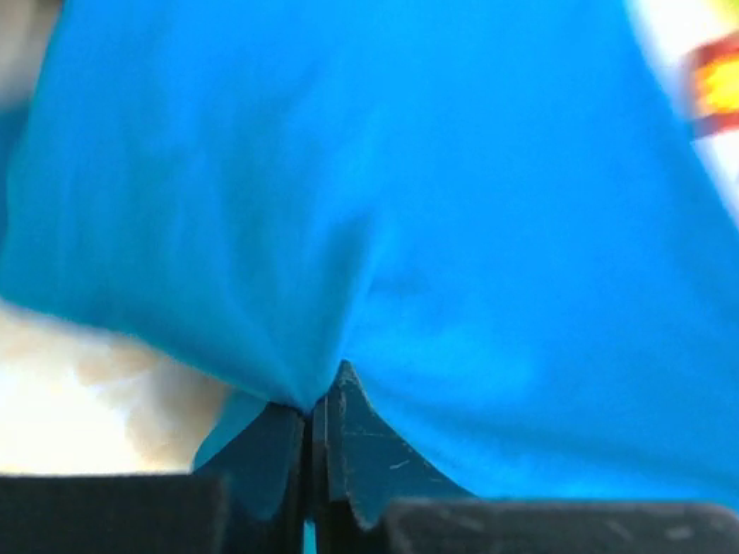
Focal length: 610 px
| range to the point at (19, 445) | 187 mm |
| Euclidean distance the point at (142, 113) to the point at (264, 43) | 50 mm |
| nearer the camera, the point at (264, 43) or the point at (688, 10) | The point at (264, 43) |
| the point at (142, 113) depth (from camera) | 187 mm |
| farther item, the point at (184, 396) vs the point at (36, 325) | The point at (184, 396) |
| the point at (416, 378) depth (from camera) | 210 mm |
